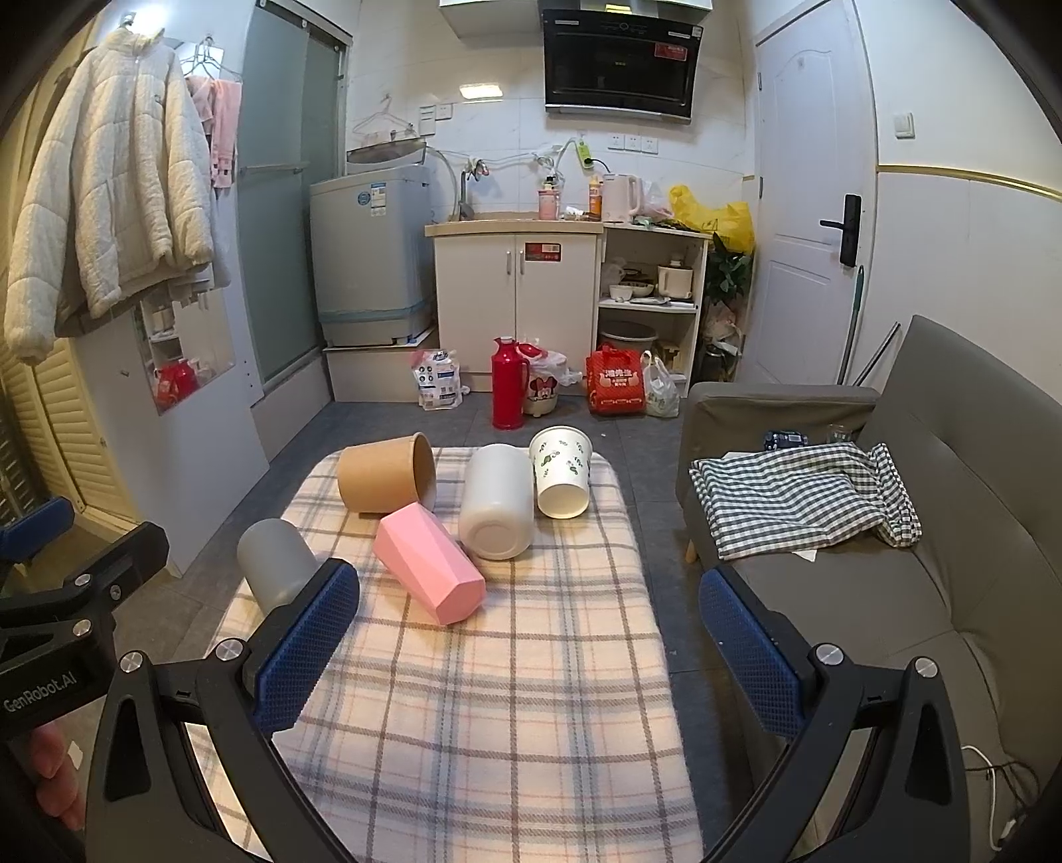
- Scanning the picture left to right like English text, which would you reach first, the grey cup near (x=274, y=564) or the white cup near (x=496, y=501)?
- The grey cup.
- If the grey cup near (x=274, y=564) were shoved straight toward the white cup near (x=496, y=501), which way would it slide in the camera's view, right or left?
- Right.
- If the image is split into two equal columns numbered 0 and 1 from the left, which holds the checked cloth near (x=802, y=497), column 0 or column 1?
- Column 1.
